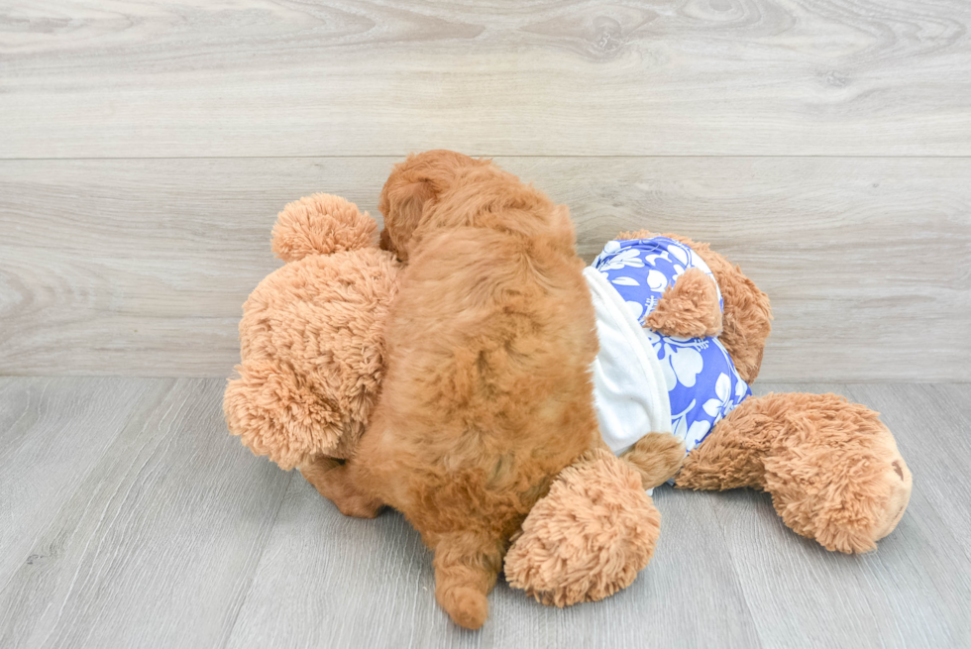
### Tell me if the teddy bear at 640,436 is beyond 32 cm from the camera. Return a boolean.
true

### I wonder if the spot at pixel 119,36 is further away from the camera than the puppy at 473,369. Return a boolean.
true

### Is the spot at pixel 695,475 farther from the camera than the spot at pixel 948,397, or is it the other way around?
the spot at pixel 948,397

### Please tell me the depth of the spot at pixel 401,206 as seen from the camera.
57.0 cm

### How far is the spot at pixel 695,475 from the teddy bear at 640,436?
7.3 cm

